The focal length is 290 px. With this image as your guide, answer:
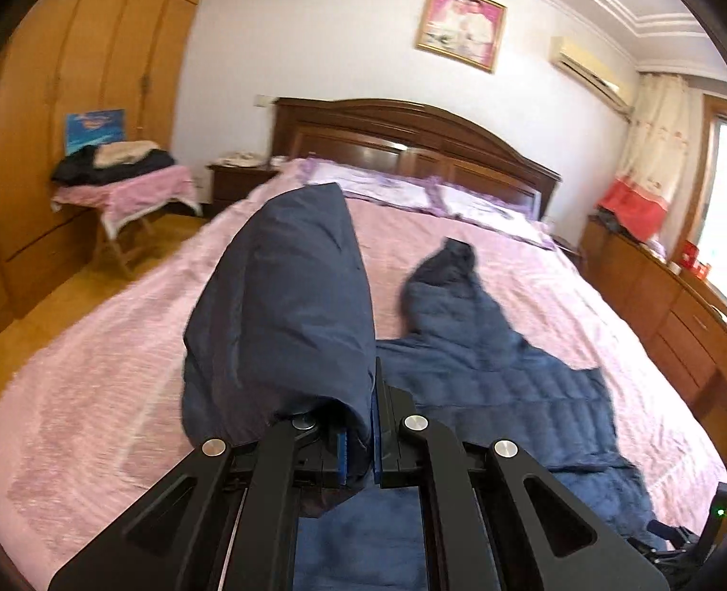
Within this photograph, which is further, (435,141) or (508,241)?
(435,141)

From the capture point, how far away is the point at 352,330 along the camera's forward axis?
0.273ft

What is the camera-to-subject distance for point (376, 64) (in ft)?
4.804

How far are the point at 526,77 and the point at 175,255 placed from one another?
2.340 m

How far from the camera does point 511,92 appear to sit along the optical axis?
4.891ft

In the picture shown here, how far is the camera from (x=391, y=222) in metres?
1.127

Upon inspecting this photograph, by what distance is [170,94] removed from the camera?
1394mm

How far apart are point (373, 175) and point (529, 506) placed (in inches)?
67.65

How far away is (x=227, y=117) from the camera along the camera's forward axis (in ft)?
5.328

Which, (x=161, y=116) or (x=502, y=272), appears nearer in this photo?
(x=502, y=272)

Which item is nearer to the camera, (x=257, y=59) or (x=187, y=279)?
(x=187, y=279)

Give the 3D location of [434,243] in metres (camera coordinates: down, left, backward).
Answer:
(-0.185, -0.251, -1.010)

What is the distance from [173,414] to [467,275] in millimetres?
552

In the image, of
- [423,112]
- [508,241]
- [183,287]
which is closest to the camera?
[183,287]

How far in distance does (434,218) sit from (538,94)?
1463mm

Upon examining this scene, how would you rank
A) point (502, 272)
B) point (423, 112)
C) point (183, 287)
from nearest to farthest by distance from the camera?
point (183, 287)
point (502, 272)
point (423, 112)

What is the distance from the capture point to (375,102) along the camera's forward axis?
156.2 cm

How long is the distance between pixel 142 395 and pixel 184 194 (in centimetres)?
145.0

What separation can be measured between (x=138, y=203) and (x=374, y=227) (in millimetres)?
1083

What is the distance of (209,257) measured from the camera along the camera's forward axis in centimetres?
63.7

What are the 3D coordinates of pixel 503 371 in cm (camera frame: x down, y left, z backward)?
(12.6, -23.3, -43.7)

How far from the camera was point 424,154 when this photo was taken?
66.99 inches

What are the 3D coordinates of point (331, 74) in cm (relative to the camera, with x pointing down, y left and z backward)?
(-143.7, 20.6, -150.3)
